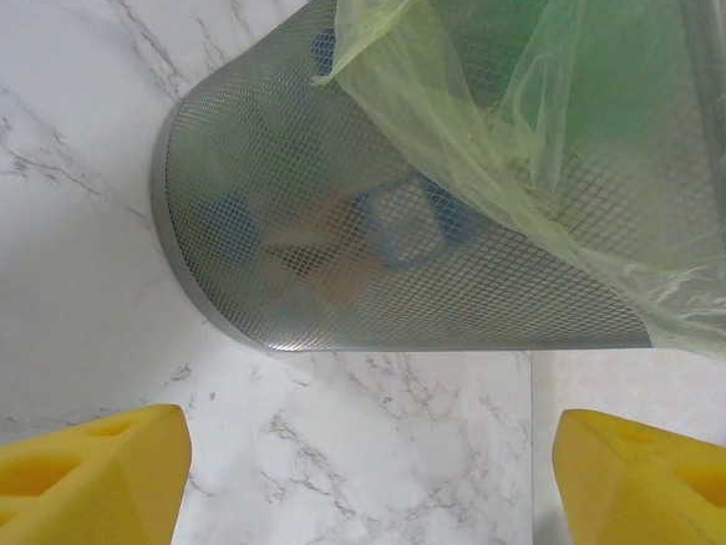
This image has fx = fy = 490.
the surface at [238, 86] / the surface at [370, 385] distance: 289mm.
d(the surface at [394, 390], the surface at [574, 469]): 402mm.
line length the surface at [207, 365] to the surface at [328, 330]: 90mm.
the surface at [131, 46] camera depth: 306mm.
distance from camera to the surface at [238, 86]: 257mm.
